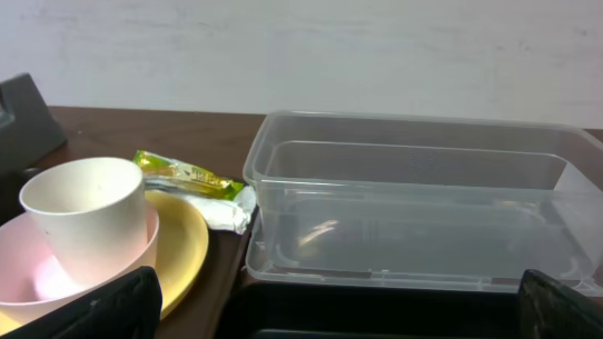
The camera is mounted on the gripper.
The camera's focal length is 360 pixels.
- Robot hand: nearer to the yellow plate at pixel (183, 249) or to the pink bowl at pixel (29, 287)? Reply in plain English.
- The jaws are nearer to one of the yellow plate and the pink bowl, namely the yellow plate.
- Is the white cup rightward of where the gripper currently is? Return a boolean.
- false
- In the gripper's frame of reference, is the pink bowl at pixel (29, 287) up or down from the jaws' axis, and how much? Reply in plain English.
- The TCP, moving up or down in the end effector's frame to center on the pink bowl at pixel (29, 287), needs to go 126 mm down.
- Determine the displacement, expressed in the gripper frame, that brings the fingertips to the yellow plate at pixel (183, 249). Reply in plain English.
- The hand-frame displacement from the fingertips to the yellow plate at pixel (183, 249) is 132 mm to the left, 122 mm down and 182 mm forward.
